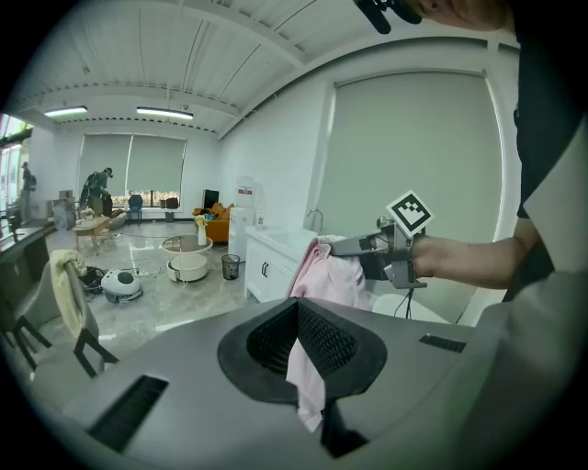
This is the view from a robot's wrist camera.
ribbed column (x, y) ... No ribbed column visible.
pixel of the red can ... No red can in view.
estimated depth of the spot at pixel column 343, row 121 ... 1.2 m.
